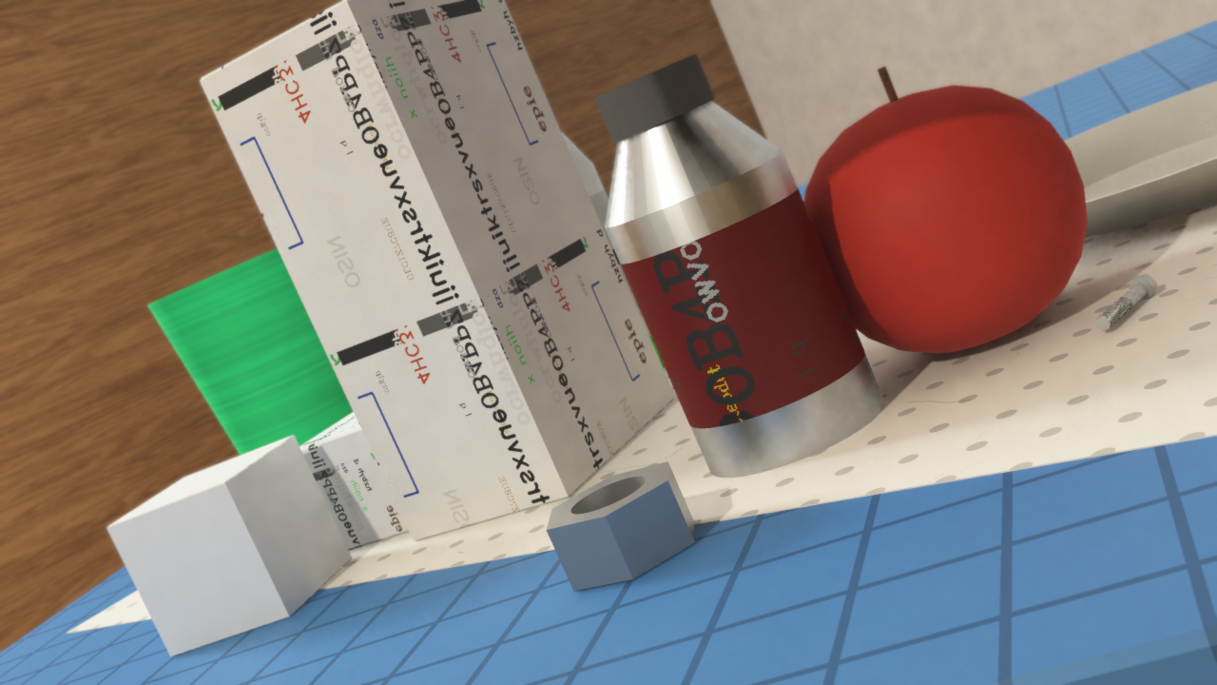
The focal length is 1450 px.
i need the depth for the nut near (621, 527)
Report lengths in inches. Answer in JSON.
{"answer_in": 13.4}
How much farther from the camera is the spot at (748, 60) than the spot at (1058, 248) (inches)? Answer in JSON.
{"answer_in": 170.9}
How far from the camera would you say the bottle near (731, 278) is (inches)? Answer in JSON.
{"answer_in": 14.7}
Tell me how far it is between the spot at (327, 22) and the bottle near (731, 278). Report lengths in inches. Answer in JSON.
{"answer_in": 5.9}
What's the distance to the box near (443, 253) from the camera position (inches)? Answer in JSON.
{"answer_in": 17.2}
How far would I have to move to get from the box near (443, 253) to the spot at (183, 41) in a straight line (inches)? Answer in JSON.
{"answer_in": 130.2}
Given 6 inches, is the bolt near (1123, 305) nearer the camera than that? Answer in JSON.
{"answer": false}
